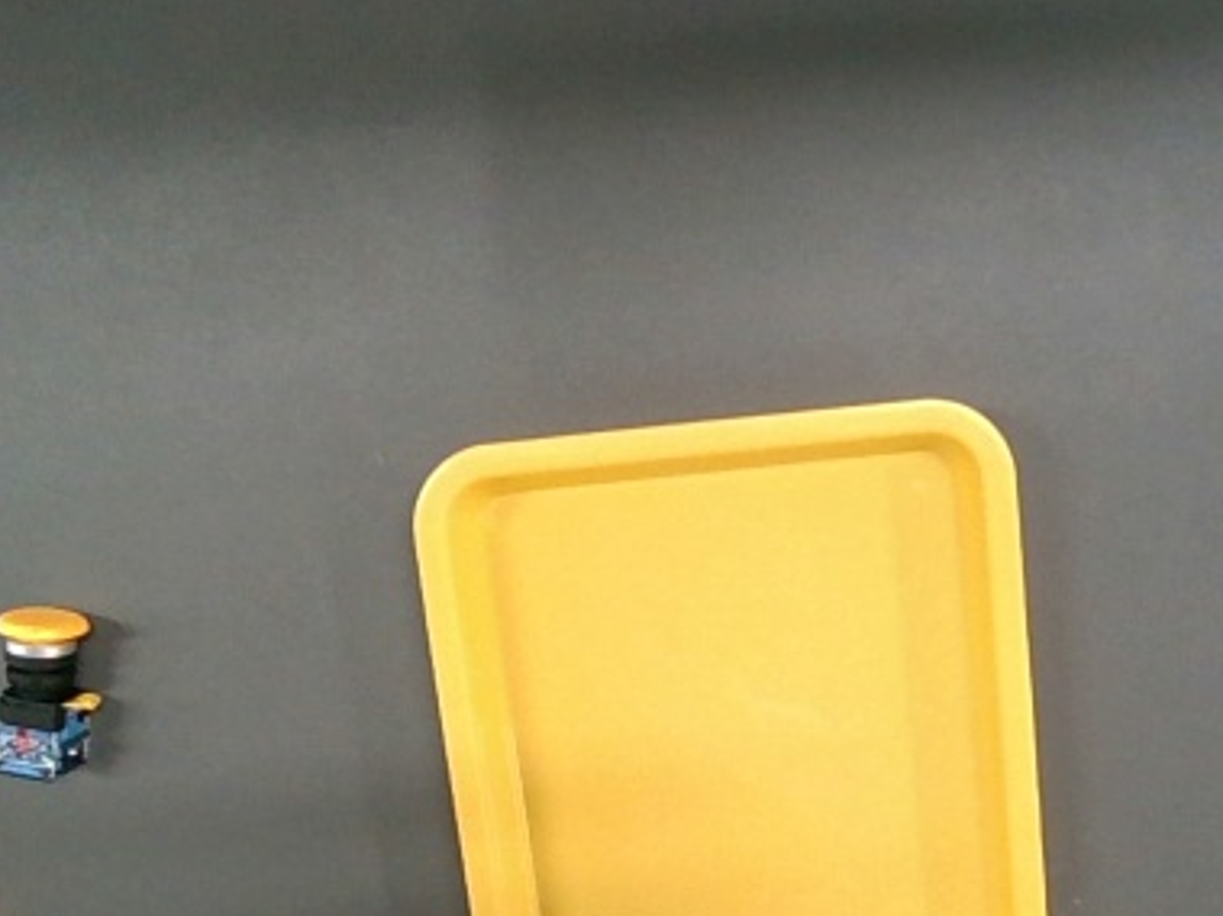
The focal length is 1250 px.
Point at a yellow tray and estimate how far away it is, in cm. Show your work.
Position in the image: (730, 649)
Opposite edges: (455, 802), (1030, 746)
Apparent size = sqrt((1030 - 455)^2 + (802 - 746)^2) = 578 px
Actual size ≈ 26.3 cm
Depth = focal length * actual size / apparent size = 1250 * 26.3 / 578 = 56.9 cm
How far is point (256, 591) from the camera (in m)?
0.593
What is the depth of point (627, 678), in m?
0.589
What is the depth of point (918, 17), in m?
0.540
